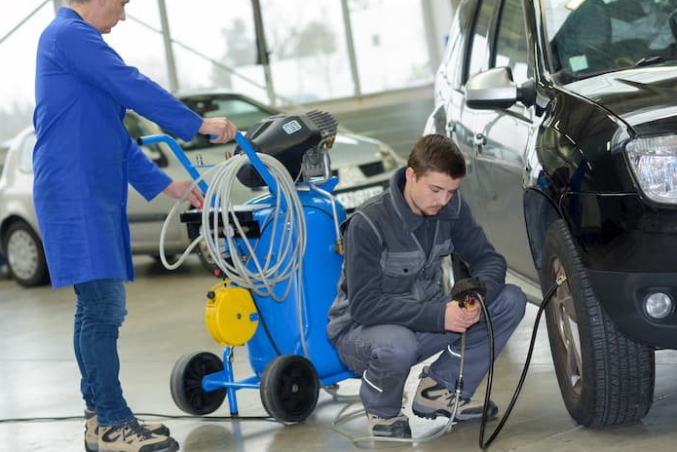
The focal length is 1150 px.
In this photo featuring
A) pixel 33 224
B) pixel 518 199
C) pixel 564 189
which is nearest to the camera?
pixel 564 189

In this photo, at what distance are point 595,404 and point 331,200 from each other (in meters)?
1.41

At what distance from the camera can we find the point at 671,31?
4073mm

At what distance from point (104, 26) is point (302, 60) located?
41.2ft

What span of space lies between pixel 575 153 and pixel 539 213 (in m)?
0.51

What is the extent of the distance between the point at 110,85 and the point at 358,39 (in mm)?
13243

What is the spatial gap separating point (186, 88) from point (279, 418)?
11768mm

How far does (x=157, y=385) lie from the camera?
5.45m

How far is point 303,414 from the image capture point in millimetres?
4287

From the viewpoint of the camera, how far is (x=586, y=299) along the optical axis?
3.44 m

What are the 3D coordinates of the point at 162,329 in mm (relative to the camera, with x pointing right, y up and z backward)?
(-1085, -639, -7110)

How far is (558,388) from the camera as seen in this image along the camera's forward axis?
14.3 ft

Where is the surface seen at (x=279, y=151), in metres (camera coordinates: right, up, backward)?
(-0.22, 0.28, -4.32)

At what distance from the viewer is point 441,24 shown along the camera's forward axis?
17.4m

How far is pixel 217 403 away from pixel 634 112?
2.19 m

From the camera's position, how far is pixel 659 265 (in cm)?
314

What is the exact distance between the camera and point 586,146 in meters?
3.36

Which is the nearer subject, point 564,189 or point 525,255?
point 564,189

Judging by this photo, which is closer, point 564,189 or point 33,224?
point 564,189

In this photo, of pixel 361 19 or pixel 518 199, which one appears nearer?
pixel 518 199

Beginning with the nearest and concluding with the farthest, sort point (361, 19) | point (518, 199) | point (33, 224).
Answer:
point (518, 199), point (33, 224), point (361, 19)

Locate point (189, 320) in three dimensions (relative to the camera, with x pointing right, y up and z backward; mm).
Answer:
(-947, -604, -7340)

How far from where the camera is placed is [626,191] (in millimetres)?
3192
